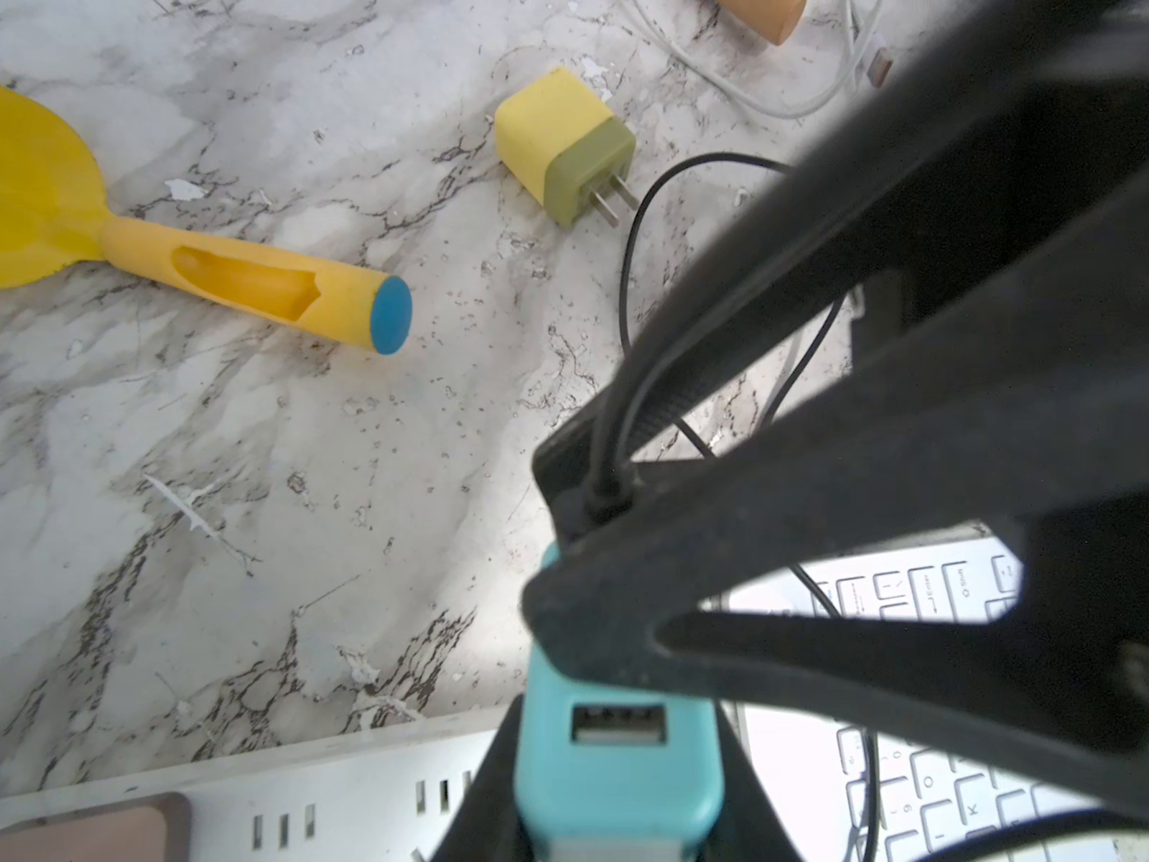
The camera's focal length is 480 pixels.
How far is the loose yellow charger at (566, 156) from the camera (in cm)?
18.8
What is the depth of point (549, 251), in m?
0.211
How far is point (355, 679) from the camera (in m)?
0.163
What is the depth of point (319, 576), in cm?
16.7
